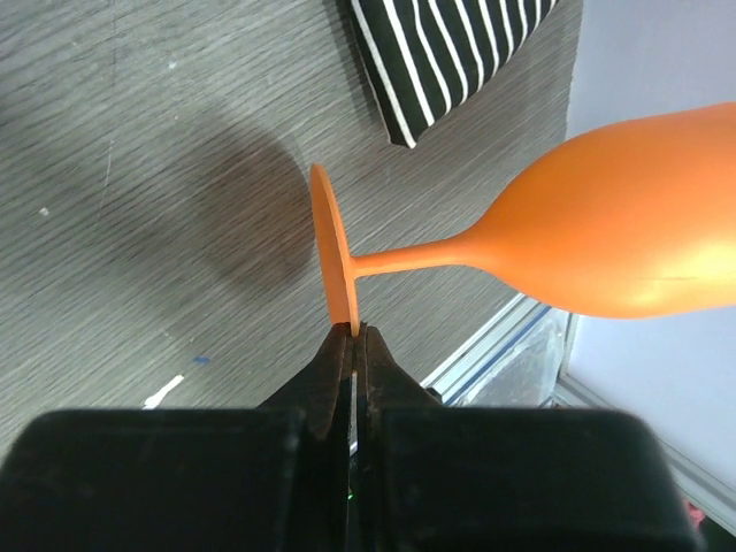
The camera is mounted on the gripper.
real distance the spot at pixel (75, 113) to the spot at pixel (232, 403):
5.6 in.
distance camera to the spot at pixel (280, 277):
7.7 in.
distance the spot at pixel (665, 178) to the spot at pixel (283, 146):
4.9 in.
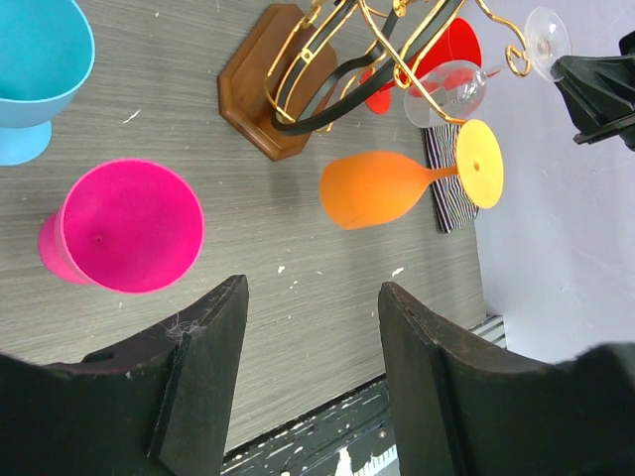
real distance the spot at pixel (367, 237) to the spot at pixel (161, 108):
13.5 in.
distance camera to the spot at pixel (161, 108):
16.3 in.
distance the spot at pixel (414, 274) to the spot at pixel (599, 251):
14.4 in.
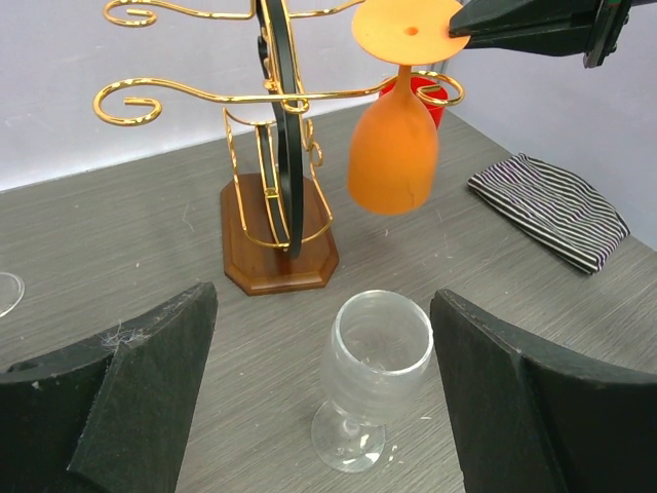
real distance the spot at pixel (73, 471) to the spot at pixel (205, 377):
13.3 in.
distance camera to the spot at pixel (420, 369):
8.8 in.
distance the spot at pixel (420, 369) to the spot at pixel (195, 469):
9.0 in.
